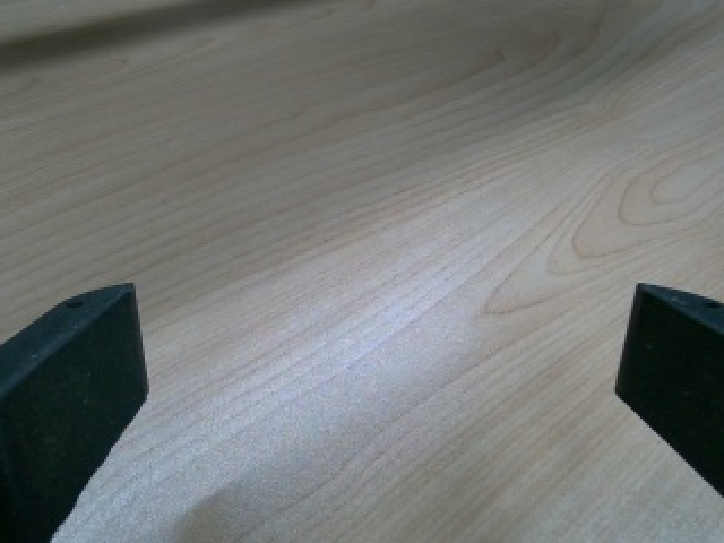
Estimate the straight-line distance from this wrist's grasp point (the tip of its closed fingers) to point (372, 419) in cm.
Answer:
2.9

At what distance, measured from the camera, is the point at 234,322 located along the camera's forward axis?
0.134 m

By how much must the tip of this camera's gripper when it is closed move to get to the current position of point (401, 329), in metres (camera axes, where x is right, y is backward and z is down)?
(0.009, -0.024, 0.009)

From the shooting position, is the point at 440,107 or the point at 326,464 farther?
the point at 440,107

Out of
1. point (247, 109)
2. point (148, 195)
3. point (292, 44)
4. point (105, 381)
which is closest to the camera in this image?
point (105, 381)

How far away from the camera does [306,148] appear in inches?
7.65

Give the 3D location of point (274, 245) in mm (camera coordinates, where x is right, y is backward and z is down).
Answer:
(-28, -156, -8)

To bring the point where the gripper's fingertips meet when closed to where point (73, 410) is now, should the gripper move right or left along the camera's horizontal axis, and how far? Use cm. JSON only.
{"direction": "left", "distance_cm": 4.2}

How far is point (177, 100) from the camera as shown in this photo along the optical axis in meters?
0.210

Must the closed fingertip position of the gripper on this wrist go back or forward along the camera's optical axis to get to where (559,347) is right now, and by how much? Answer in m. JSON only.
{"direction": "forward", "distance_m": 0.026}

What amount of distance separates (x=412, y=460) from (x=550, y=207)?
0.112 metres

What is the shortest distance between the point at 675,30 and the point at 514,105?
17.5cm

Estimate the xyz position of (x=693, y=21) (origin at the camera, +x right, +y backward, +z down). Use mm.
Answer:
(220, -341, -167)

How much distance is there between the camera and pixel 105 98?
0.677 feet

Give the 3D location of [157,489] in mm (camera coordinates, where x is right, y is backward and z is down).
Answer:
(-44, -102, 47)

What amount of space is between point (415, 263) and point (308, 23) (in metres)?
0.195

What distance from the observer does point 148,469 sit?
10.4cm

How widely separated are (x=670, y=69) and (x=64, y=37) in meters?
0.328

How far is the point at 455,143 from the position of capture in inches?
8.14

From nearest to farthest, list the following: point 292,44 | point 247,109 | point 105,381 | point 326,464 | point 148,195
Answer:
point 105,381 < point 326,464 < point 148,195 < point 247,109 < point 292,44

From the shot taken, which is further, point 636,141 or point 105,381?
point 636,141

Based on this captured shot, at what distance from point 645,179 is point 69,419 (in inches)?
8.42

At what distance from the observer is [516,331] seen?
142 millimetres

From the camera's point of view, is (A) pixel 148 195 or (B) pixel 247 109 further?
(B) pixel 247 109

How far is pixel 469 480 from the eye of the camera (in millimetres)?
112

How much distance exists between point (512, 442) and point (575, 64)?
23.2 cm

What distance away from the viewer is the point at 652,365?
85 mm
